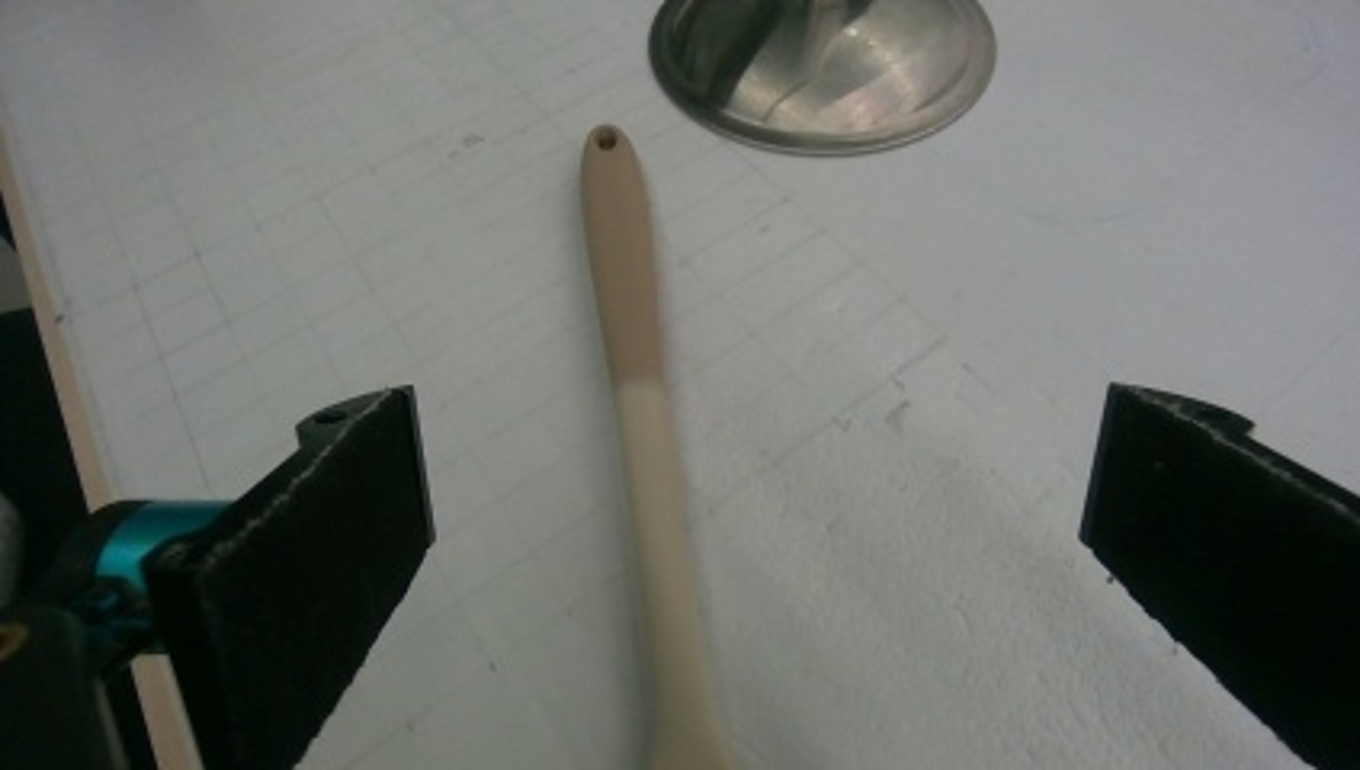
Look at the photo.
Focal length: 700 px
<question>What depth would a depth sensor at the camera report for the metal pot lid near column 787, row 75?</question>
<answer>28.4 cm</answer>
